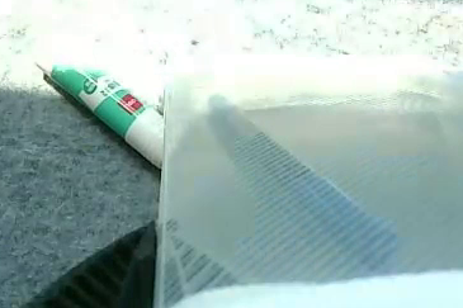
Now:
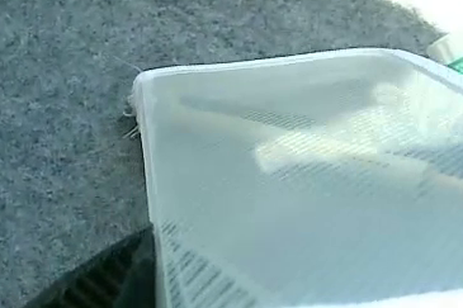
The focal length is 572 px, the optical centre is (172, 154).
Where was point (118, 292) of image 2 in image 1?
on the gripper
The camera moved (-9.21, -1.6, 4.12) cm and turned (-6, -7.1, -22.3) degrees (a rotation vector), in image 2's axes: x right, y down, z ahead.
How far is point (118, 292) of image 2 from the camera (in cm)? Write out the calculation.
Match in image 1: it moves with the camera, so can't triangulate
Estimated depth ~ 11.5 cm
